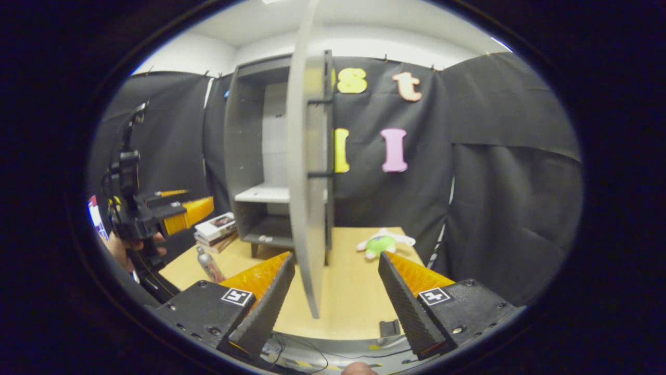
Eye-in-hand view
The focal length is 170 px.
Query: What's the spatial distance between the silver bottle at 210,266 and the table at 354,291? Tell me briefly.
Result: Estimated: 19.1 inches.
Query: Which lies at the greater depth: the silver bottle at 210,266 or the green plush toy at 380,244? Tell me briefly.
Result: That's the green plush toy.
Query: What's the camera's distance to the table at 354,291? Tell me briefly.
Result: 17.9 inches, roughly.
Query: Compute the depth of the spot at pixel 271,170 in camera coordinates. Tell me briefly.
Result: Somewhere near 28.0 inches.
Query: I want to know how far the spot at pixel 221,202 is from the camera. Tell me briefly.
Result: 37.0 inches, roughly.
Query: Compared with the spot at pixel 276,102, is the spot at pixel 327,275 closer to the camera? Return a boolean.
Result: True
Query: closer one? the spot at pixel 360,119 / the spot at pixel 349,267
Tell me briefly.
Result: Looks like the spot at pixel 349,267.
Query: What's the 3D distance the green plush toy at 380,244 to the spot at pixel 271,170? Tell me briefly.
Result: About 23.1 inches apart.
